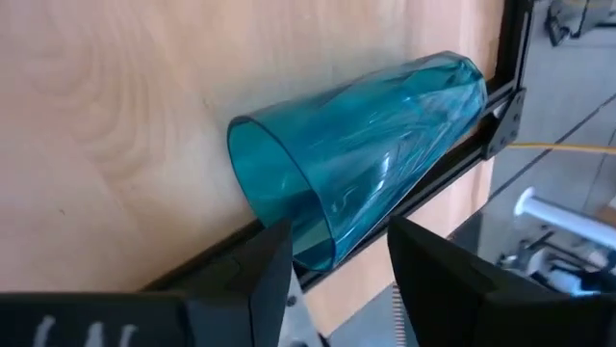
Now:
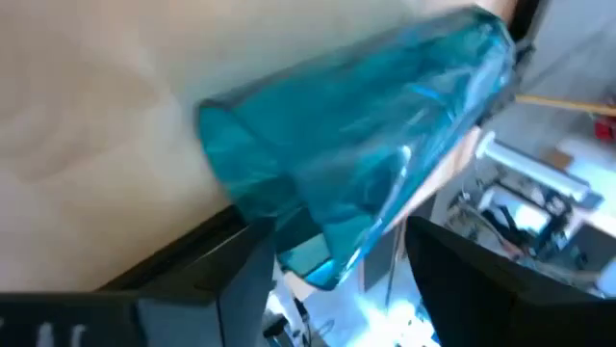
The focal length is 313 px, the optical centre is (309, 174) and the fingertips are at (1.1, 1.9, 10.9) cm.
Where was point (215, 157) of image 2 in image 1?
[240, 171]
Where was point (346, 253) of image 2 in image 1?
[340, 232]
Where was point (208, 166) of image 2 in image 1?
[235, 180]
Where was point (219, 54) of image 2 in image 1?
[246, 91]
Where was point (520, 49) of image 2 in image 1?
[507, 88]
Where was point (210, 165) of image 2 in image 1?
[236, 179]
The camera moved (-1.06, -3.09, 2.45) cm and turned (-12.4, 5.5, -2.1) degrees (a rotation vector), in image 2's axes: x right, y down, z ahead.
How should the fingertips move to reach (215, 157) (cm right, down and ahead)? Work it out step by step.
Same point in image 1: (240, 171)
Lens distortion: small
Without the rotation = (240, 171) rotated by (12.4, -5.5, 2.1) degrees = (207, 98)
Parallax in y = 98 - 157 = -59 px
Pixels from centre = 98 - 174 = -76 px
Depth = (focal length * move down - pixels from centre * move ahead) / parallax = (313 * (-3.09) - (-76) * 2.45) / (-59) = (-967.17 - (-186.2)) / (-59) = -780.97 / (-59) = 13.2 cm
Right of the camera = (x - centre x) * depth / focal length = (215 - 309) * 13.2 / 313 = -4.0 cm
Down from the camera = (y - centre y) * depth / focal length = (157 - 174) * 13.2 / 313 = -0.7 cm
Offset = (right, down, depth) - fingertips = (-4.0, -0.7, 13.2) - (1.1, 1.9, 10.9) = (-5.1, -2.6, 2.3) cm
Between the fingers? no
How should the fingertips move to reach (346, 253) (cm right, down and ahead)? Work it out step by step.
Same point in image 1: (340, 232)
Lens distortion: small
Without the rotation = (340, 232) rotated by (12.4, -5.5, 2.1) degrees = (309, 164)
Parallax in y = 164 - 253 = -89 px
Pixels from centre = 164 - 174 = -10 px
Depth = (focal length * move down - pixels from centre * move ahead) / parallax = (313 * (-3.09) - (-10) * 2.45) / (-89) = (-967.17 - (-24.5)) / (-89) = -942.67 / (-89) = 10.6 cm
Right of the camera = (x - centre x) * depth / focal length = (346 - 309) * 10.6 / 313 = 1.3 cm
Down from the camera = (y - centre y) * depth / focal length = (253 - 174) * 10.6 / 313 = 2.7 cm
Offset = (right, down, depth) - fingertips = (1.3, 2.7, 10.6) - (1.1, 1.9, 10.9) = (0.2, 0.8, -0.3) cm
Between the fingers? yes
